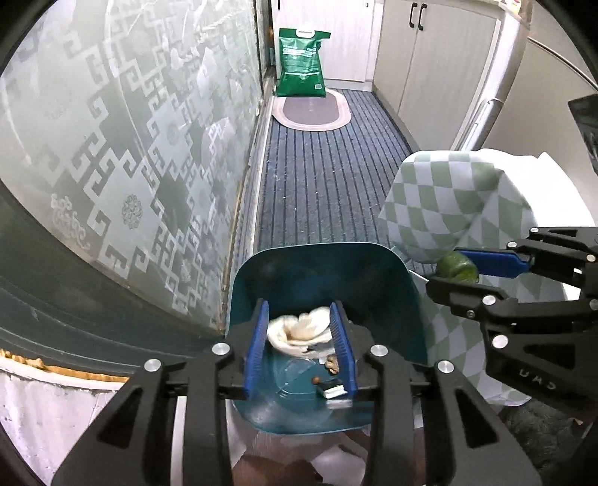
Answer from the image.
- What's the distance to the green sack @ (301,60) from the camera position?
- Roughly 89.1 cm.
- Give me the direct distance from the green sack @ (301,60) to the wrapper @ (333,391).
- Roughly 133.9 cm.
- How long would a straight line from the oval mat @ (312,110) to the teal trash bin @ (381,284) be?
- Roughly 95.8 cm.
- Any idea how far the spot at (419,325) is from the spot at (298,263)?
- Roughly 17.8 cm.
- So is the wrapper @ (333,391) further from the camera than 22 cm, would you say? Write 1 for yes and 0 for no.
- 1
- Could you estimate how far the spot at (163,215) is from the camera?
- Roughly 20.4 cm.
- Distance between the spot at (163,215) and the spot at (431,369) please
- Roughly 24.4 cm.
